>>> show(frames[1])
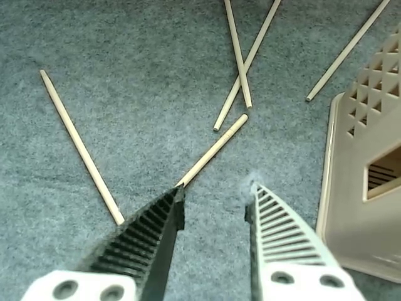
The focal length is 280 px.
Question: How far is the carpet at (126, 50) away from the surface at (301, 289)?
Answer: 0.245 m

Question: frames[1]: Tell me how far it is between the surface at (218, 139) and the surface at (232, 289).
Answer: 0.107 m

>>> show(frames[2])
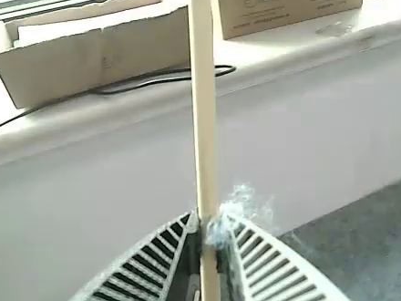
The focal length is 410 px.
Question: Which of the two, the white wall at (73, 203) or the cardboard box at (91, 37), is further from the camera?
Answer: The white wall

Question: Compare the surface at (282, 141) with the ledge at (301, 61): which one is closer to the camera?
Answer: The ledge at (301, 61)

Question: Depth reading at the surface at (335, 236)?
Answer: 0.532 m

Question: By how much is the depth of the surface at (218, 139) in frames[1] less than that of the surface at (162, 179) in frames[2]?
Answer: 0.213 m

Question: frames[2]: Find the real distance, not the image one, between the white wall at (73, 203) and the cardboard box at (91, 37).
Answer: 0.160 m

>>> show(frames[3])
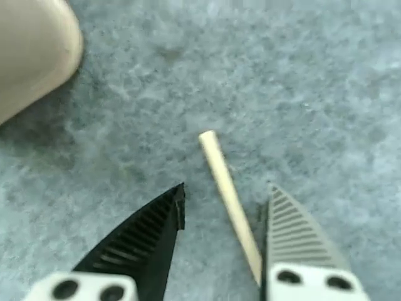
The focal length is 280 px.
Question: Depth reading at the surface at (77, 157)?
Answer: 0.135 m

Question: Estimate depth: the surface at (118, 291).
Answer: 0.072 m

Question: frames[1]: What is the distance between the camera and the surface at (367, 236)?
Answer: 0.149 m

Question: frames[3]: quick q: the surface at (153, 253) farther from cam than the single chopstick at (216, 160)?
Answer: No

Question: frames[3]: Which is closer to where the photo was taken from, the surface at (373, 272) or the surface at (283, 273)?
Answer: The surface at (283, 273)

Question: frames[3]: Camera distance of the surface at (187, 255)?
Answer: 0.146 m

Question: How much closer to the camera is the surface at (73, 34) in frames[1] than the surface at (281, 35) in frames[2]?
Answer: 0.181 m

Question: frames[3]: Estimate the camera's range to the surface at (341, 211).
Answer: 0.135 m

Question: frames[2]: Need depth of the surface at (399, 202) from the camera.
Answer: 0.565 m

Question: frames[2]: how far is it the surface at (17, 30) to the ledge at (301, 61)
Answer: 0.294 m

